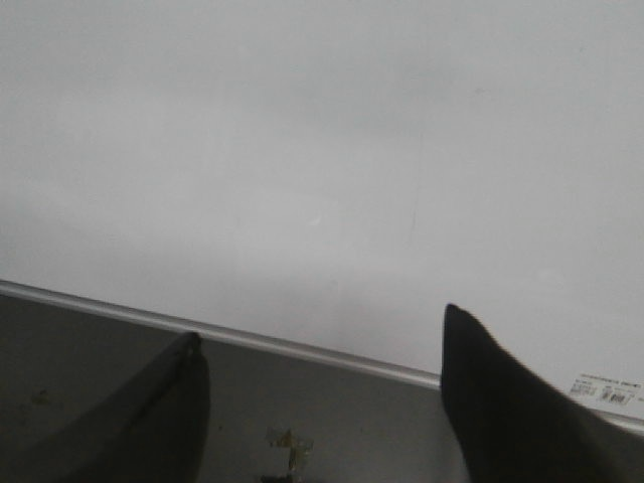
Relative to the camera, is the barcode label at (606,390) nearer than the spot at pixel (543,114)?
no

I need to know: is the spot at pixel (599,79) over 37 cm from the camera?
no

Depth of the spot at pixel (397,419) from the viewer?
roughly 106.2 cm

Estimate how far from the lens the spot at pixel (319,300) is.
roughly 40.2 cm

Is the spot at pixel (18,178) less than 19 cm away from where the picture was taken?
no

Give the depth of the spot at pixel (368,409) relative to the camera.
roughly 106.9 cm

